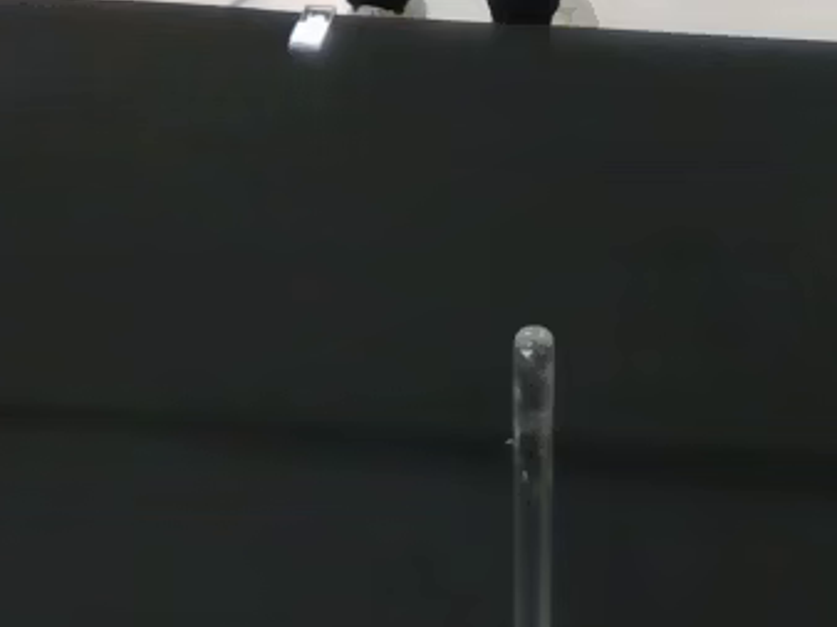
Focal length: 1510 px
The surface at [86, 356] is 0 centimeters above the work surface.
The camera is 45 centimeters above the work surface.
